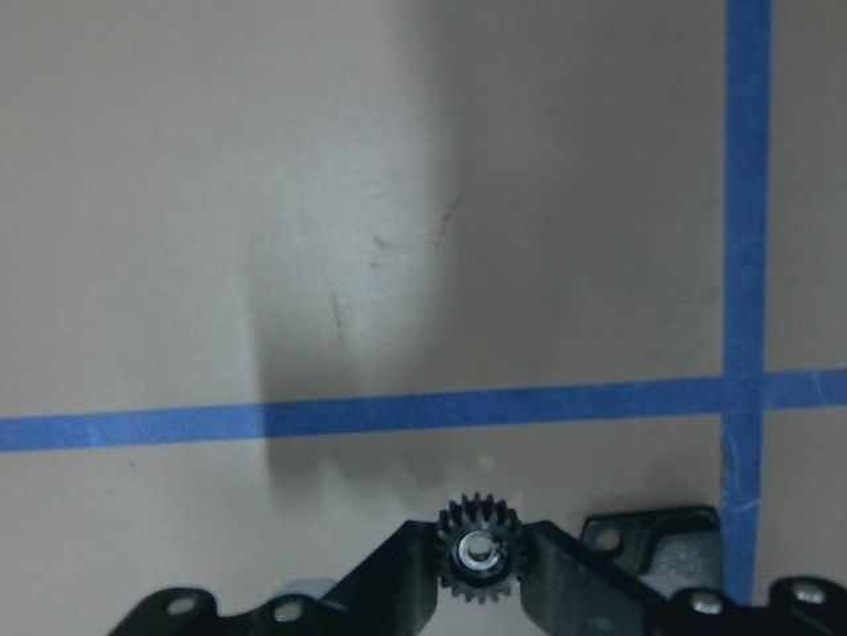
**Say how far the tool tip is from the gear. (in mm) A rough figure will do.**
24mm

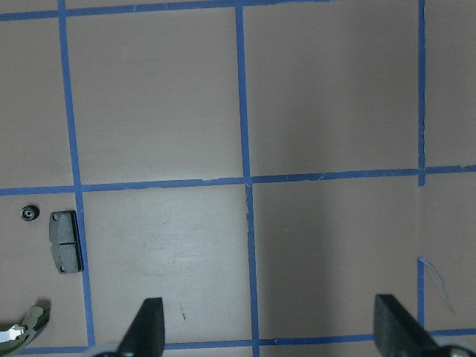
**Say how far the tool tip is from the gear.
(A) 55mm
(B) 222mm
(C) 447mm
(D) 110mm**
(C) 447mm

